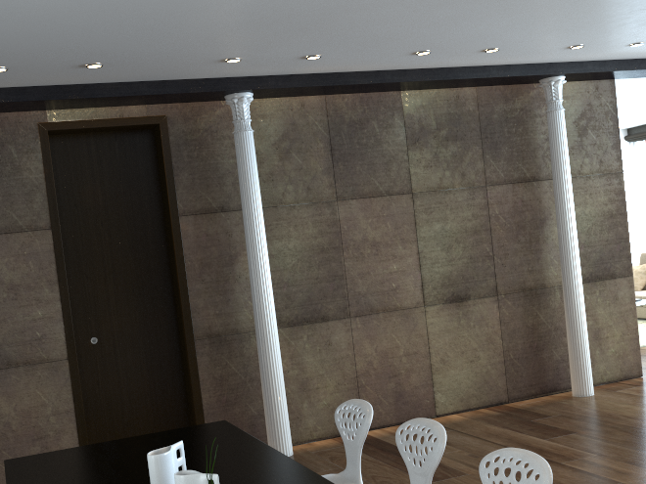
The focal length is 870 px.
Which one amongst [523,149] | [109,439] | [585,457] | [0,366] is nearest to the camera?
[585,457]

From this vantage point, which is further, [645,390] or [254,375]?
[645,390]

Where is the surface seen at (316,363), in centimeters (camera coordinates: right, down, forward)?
(-5, 103, 729)

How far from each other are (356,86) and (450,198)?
1.40m

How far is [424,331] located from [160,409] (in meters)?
2.40

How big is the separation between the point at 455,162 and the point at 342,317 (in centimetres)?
175

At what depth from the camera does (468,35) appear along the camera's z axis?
246 inches

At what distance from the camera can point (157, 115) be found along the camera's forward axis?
271 inches

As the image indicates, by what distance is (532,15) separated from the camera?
587cm

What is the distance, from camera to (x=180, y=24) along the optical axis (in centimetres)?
503

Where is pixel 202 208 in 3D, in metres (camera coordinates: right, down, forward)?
(-0.97, -0.27, 6.99)

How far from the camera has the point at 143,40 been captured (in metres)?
5.27

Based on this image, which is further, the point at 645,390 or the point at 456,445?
the point at 645,390

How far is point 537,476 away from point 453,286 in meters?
2.49

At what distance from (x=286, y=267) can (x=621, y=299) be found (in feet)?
11.3

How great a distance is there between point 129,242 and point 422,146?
268 centimetres

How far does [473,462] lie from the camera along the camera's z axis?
6102 millimetres

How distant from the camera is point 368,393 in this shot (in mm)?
7449

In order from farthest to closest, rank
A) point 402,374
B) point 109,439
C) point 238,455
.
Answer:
point 402,374 → point 109,439 → point 238,455

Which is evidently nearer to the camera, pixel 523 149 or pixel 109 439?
pixel 109 439

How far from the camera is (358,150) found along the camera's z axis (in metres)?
7.51

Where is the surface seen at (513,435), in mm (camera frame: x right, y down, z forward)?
(1485, 1512, 6745)

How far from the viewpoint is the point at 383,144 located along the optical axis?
7.60m
